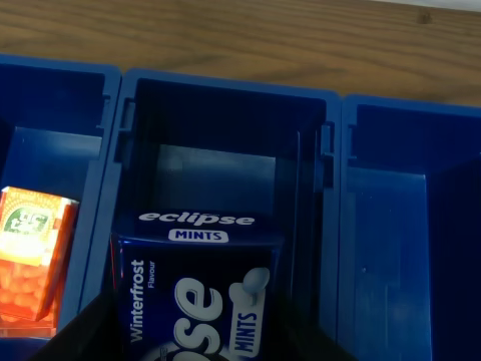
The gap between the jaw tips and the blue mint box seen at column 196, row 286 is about 33 millimeters.
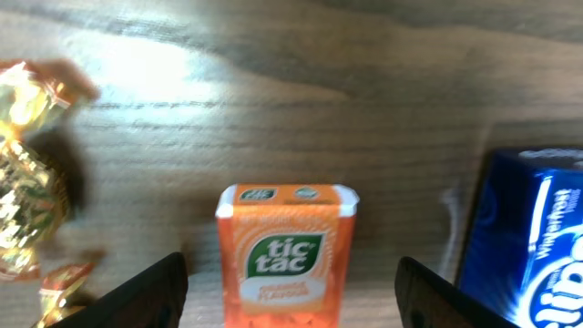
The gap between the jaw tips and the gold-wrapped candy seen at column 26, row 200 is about 76 millimeters.
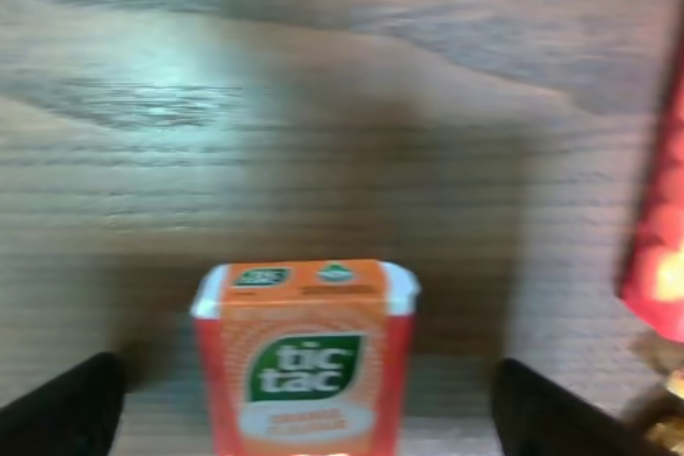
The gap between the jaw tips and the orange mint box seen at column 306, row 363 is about 19 millimeters.
